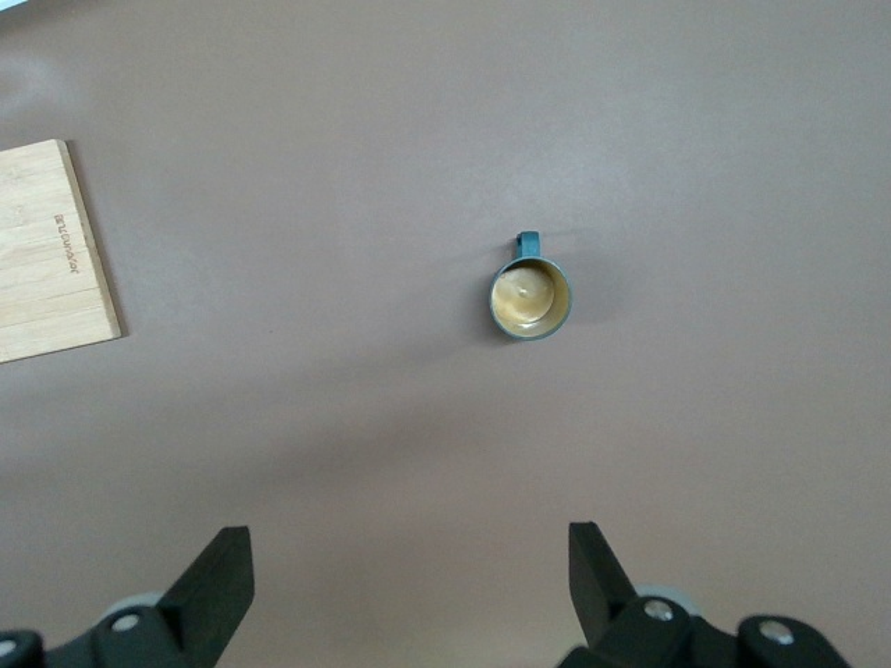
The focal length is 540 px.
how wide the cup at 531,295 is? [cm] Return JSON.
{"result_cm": 8.9}
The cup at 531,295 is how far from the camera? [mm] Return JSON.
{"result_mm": 621}
